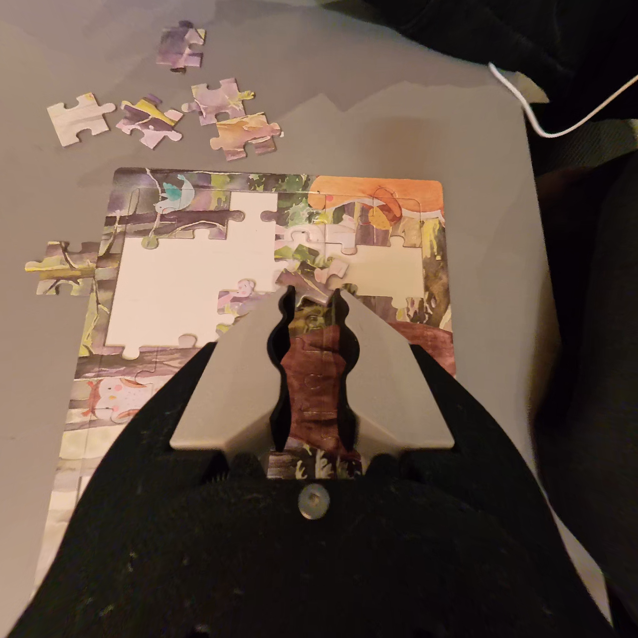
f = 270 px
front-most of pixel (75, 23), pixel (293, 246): pixel (293, 246)
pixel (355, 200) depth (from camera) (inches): 7.0
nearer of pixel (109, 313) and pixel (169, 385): pixel (169, 385)
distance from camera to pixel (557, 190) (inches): 7.8
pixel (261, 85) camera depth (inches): 7.6
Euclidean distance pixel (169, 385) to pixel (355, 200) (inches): 6.1
